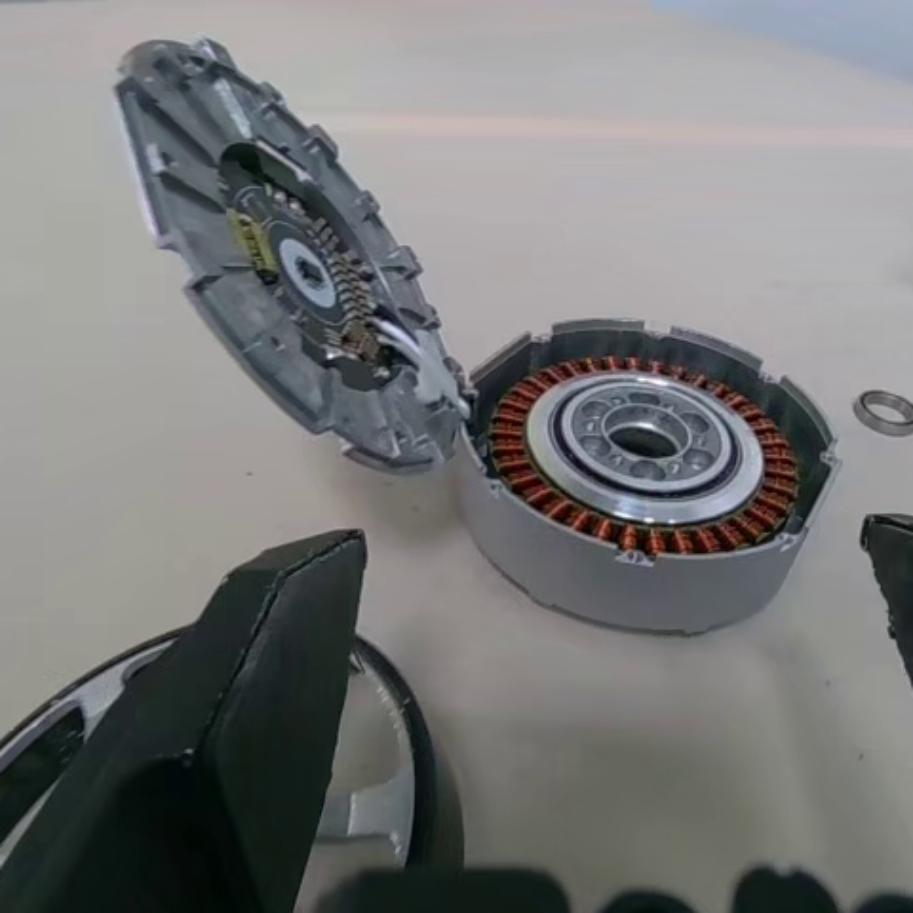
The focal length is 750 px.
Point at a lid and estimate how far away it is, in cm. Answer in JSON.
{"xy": [305, 286], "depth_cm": 14.2}
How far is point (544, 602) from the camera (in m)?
0.16
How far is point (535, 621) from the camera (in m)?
0.16
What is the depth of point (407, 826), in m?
0.10
